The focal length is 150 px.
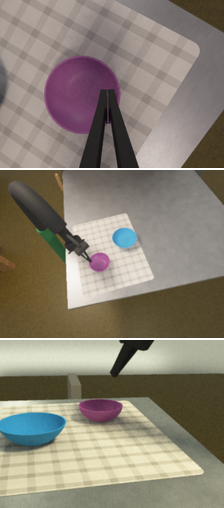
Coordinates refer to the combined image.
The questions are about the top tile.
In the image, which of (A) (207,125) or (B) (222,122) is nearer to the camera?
(A) (207,125)

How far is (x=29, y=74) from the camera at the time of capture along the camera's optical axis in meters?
0.28

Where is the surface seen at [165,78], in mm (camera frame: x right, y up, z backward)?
(92, 10, -263)

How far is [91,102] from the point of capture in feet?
0.87

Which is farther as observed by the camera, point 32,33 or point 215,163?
point 215,163

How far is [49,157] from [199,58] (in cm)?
31.9

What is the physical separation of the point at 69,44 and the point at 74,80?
0.222ft

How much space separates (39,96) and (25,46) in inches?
3.91

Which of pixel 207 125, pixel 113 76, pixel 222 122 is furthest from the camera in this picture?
pixel 222 122

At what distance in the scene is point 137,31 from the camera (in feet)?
0.87

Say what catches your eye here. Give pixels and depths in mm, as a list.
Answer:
- bowl [78,92]: 268 mm

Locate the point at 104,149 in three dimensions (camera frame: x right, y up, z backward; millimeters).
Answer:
(-13, -118, -268)

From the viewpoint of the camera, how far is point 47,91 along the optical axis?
23.9cm

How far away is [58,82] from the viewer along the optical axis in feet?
0.84

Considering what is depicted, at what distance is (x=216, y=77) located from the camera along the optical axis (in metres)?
0.26

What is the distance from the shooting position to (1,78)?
11.07 inches

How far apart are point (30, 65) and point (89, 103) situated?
135 millimetres

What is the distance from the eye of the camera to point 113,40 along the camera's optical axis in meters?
0.27
